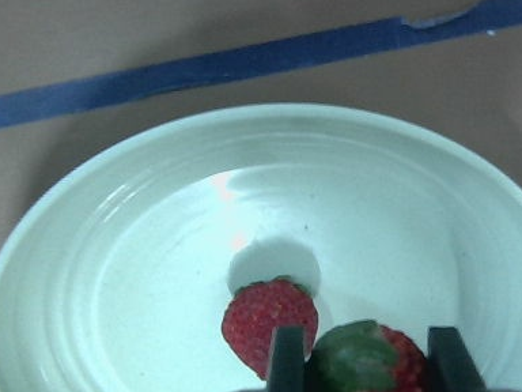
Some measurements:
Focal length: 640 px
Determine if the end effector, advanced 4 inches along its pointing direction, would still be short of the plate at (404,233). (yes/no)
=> no
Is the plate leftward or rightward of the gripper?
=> right
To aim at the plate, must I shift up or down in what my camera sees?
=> up
